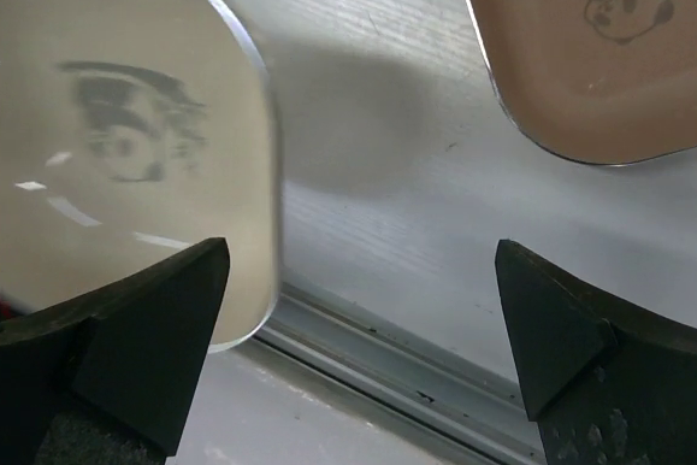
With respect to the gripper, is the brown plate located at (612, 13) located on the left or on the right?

Right, that's it.

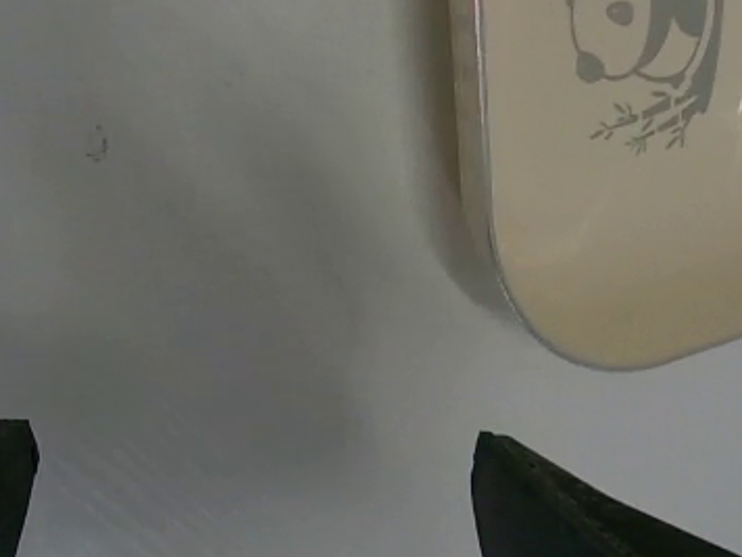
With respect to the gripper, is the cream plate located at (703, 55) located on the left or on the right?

Right, that's it.

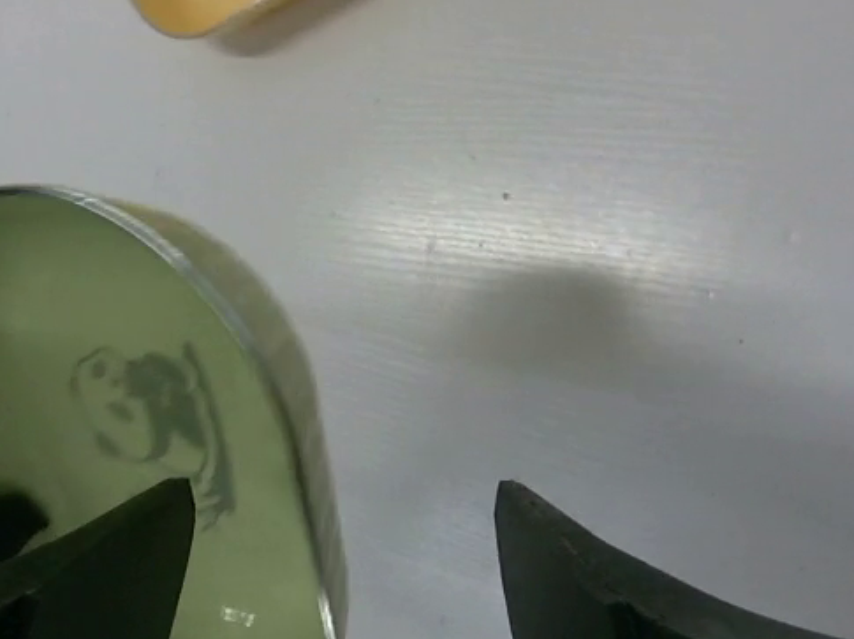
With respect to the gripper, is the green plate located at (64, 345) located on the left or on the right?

Left, that's it.

